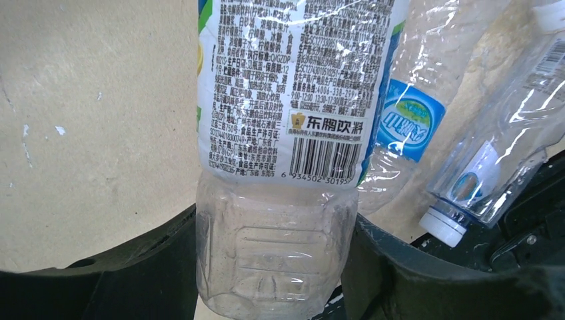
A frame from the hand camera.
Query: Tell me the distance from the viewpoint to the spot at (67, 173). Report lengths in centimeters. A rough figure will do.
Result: Looks like 21 cm.
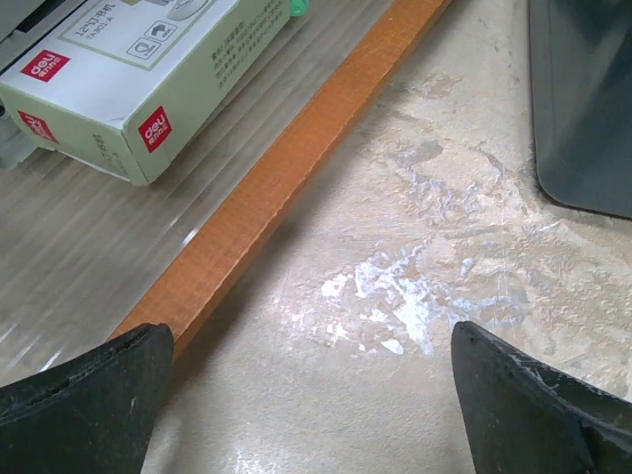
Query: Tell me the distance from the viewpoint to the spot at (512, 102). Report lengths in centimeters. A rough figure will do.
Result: Looks like 24 cm.
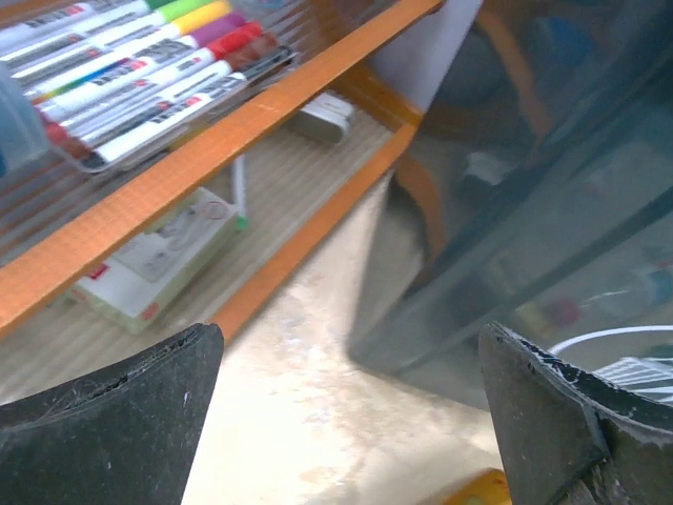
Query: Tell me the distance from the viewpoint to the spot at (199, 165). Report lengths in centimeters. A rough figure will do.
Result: Looks like 24 cm.
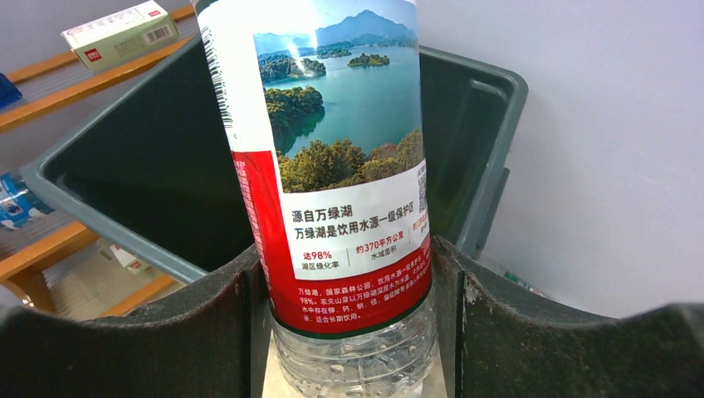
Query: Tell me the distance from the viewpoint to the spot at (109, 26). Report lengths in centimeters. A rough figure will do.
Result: Looks like 42 cm.
